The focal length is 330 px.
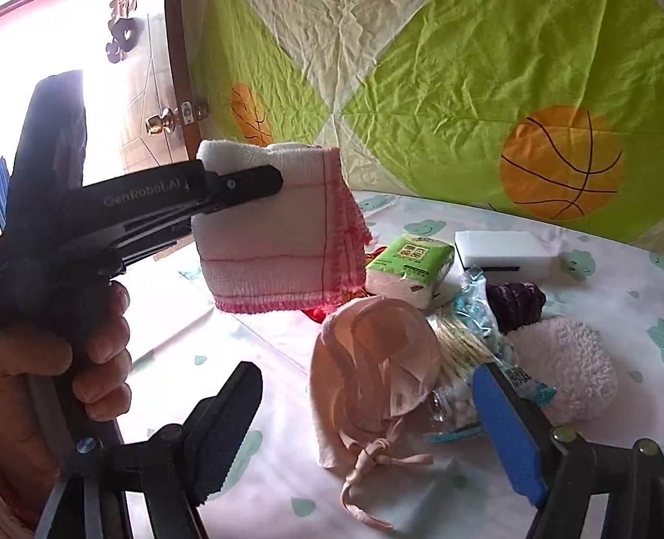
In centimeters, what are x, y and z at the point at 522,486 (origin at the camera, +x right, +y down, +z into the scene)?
(4.7, 5.6, 5.9)

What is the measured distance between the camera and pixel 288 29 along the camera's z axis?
0.417 metres

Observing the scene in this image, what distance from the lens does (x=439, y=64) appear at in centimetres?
30.9

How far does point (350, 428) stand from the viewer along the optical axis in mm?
162

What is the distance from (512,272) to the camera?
25.9 centimetres

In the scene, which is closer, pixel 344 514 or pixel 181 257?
pixel 344 514

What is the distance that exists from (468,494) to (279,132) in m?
0.607

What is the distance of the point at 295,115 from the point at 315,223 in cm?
40.8

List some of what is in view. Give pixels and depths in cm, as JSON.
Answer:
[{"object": "packet", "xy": [473, 354], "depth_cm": 16.3}]

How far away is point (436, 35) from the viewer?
0.947 feet

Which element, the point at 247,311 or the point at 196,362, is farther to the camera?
the point at 196,362

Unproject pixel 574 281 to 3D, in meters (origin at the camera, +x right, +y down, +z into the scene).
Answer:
(0.230, 0.010, 0.246)

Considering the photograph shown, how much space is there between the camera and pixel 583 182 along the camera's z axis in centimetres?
27.2

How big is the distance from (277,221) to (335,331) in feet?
0.233

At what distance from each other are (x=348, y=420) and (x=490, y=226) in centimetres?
30.9

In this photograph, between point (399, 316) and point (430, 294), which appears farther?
point (430, 294)

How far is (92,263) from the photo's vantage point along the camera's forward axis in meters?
0.123

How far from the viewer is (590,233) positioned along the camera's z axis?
30.4cm
